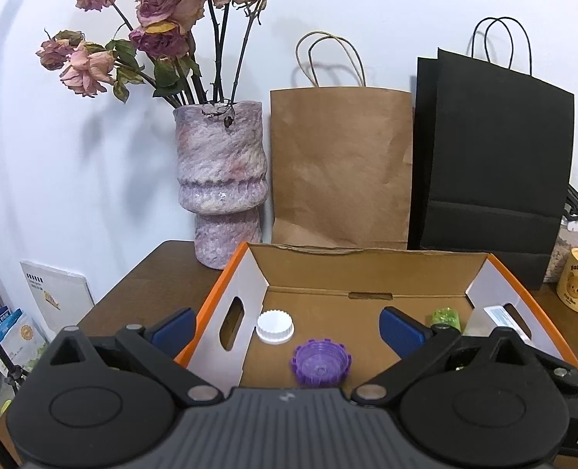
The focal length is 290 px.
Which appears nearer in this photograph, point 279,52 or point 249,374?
point 249,374

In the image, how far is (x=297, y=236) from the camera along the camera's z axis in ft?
1.415

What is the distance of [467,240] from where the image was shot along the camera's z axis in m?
0.340

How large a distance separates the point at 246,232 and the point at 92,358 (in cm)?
35.3

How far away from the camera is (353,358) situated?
264mm

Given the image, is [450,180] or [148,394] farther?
[450,180]

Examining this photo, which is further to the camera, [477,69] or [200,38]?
[200,38]

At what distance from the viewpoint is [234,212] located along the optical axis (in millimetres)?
374

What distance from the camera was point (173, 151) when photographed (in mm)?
477

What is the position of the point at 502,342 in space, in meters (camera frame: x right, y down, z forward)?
(0.076, 0.038, 0.075)

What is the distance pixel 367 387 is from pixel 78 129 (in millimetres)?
703

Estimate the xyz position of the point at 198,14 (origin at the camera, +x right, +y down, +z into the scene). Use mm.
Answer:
(-95, -233, 225)

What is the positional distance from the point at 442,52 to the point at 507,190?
7.88 inches

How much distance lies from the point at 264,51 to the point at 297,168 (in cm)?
20.2

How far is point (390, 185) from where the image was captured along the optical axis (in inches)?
14.70

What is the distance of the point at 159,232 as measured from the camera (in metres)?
0.550

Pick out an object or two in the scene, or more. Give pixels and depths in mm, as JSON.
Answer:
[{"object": "purple-capped bottle", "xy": [321, 363], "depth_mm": 234}, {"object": "open cardboard box", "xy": [367, 278], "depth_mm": 350}, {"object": "brown paper bag", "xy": [340, 166], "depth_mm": 380}, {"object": "white-capped bottle", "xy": [275, 327], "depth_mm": 287}, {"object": "black paper bag", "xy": [495, 166], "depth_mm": 299}]

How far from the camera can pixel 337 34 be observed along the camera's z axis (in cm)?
35.9
